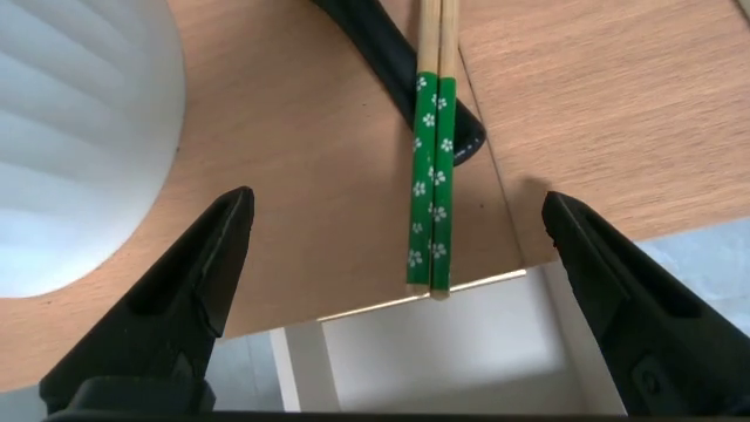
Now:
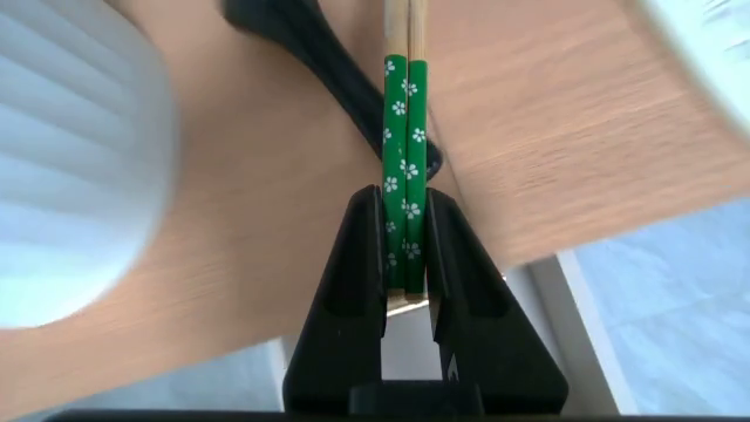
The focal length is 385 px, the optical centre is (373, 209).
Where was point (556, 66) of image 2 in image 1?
[616, 38]
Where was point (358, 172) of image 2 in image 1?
[384, 147]
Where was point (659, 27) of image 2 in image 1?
out of view
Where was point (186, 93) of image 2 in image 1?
[196, 47]
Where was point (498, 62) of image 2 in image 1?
[550, 31]
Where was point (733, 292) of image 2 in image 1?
[743, 300]
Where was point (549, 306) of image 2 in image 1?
[559, 304]
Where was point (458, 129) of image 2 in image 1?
[501, 104]
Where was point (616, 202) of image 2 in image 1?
[677, 196]
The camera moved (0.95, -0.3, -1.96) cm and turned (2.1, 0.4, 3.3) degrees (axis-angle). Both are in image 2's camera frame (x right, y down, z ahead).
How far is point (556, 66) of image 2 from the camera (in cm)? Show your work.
In image 1: (616, 38)
Lens distortion: small
Corrected for the turn = (616, 38) rotated by (-2.1, -0.4, -3.3) degrees = (599, 42)
Disparity in x = 599 - 556 = 43 px
Pixels from centre = 599 - 373 = 226 px
Depth = (focal length · move right - pixels from centre · move ahead) / disparity = (385 · 0.95 - 226 · (-1.96)) / 43 = (365.75 - (-442.96)) / 43 = 808.71 / 43 = 18.8 cm
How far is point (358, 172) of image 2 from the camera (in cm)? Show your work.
In image 1: (384, 147)
Lens distortion: small
Corrected for the turn = (384, 147) rotated by (-2.1, -0.4, -3.3) degrees = (378, 161)
Disparity in x = 378 - 358 = 20 px
Pixels from centre = 378 - 373 = 5 px
Depth = (focal length · move right - pixels from centre · move ahead) / disparity = (385 · 0.95 - 5 · (-1.96)) / 20 = (365.75 - (-9.8)) / 20 = 375.55 / 20 = 18.8 cm
